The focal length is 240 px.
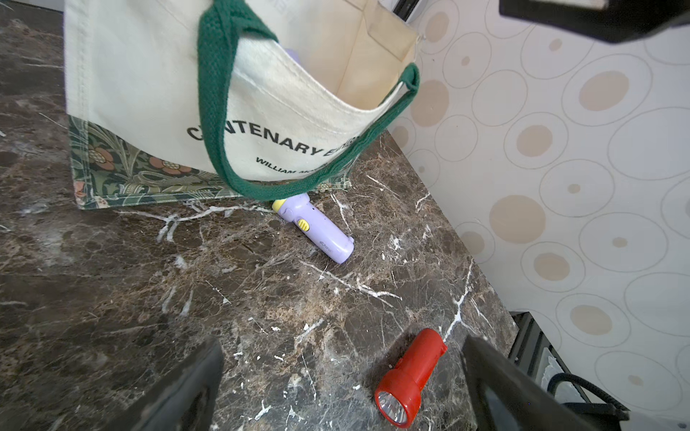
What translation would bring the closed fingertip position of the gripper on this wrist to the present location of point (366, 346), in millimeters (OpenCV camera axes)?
(31, 106, 213)

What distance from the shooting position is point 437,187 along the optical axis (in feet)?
2.146

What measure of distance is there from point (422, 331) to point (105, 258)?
37.1 cm

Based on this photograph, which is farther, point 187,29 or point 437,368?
point 437,368

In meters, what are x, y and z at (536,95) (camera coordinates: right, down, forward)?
(0.382, -0.220, 0.472)

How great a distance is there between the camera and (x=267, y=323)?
10.30 inches

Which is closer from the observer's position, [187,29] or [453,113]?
[187,29]

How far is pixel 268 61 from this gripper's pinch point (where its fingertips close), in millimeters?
139

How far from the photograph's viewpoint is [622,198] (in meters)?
0.418

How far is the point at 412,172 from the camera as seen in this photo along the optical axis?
594mm

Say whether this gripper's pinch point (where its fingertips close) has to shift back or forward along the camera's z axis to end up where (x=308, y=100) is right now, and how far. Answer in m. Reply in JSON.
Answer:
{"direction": "forward", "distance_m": 0.059}

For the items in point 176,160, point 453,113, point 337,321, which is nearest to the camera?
point 176,160

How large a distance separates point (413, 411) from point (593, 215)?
18.90 inches

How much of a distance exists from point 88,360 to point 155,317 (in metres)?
0.046

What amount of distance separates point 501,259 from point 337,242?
0.465 metres

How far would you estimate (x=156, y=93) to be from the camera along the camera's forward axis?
156 millimetres

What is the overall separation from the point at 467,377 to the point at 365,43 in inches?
12.42

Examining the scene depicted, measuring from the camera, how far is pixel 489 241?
1.927 ft

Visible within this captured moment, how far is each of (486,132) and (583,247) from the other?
28.5 cm

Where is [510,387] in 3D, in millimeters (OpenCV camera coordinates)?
(49, 47, 70)

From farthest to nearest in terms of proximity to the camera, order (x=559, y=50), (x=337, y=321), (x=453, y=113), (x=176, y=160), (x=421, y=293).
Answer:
(x=453, y=113), (x=559, y=50), (x=421, y=293), (x=337, y=321), (x=176, y=160)

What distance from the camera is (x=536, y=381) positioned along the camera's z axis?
0.442 metres

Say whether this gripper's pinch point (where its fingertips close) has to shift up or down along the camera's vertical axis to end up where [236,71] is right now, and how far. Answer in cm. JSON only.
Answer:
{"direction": "up", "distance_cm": 12.5}

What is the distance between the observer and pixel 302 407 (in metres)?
0.241

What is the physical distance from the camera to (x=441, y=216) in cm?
56.1

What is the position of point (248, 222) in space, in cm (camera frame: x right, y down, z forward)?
(-11.8, 0.8, 30.7)

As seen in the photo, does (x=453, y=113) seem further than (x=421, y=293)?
Yes
